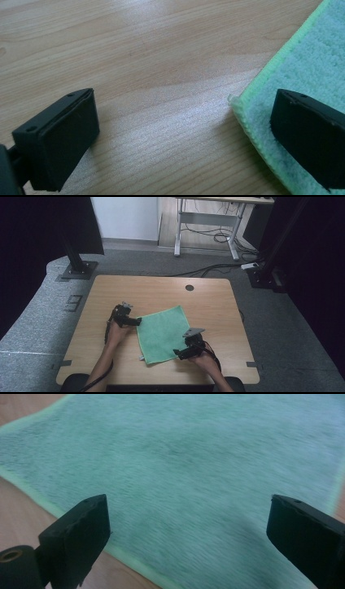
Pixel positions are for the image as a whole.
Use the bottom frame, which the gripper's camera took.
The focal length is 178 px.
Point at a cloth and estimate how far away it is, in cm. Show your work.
Location: (195, 455)
Edges: (24, 491), (337, 491)
Size in the image = 337 − 24 = 313 px
True size ≈ 23.6 cm
Distance = focal length × true size / size in the image = 178 × 23.6 / 313 = 13.4 cm
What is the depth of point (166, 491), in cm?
13.4
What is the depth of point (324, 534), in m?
0.061
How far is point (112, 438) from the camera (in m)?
0.158
